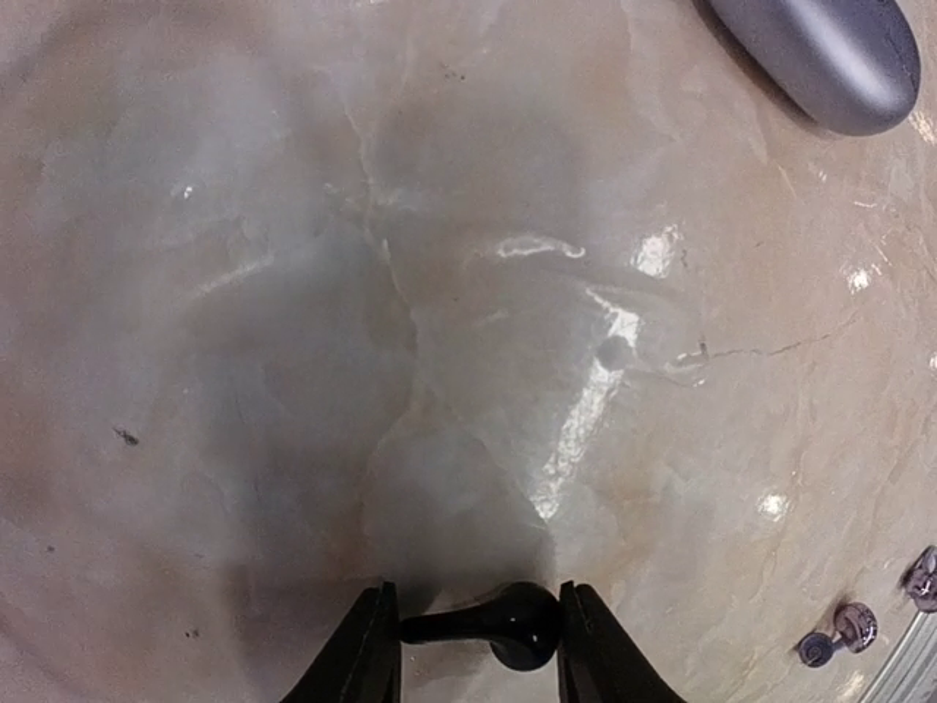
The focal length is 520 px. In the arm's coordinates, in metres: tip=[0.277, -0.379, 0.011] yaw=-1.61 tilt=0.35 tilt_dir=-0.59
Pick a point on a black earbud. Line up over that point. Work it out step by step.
Black earbud: at (521, 621)
Going straight down, the gripper lands at: (476, 608)
Gap right in the picture: about 0.008 m
Gap up in the picture: about -0.002 m
Picture right, in the arm's axes = (cos(yaw), sin(yaw)) = (cos(-1.61), sin(-1.61)) = (-0.039, -0.999)
Picture up, in the arm's axes = (-sin(yaw), cos(yaw)) = (0.999, -0.039)
Move = gap right * picture right + gap up * picture up = 0.008 * (-0.039, -0.999) + (-0.002) * (0.999, -0.039) = (-0.002, -0.008) m
Target = tip + move = (0.277, -0.379) + (-0.002, -0.008) = (0.275, -0.387) m
Distance to move = sqrt((-0.002)^2 + (-0.008)^2) = 0.008 m
Already lined up (within 0.02 m)? 0.008 < 0.02, so yes
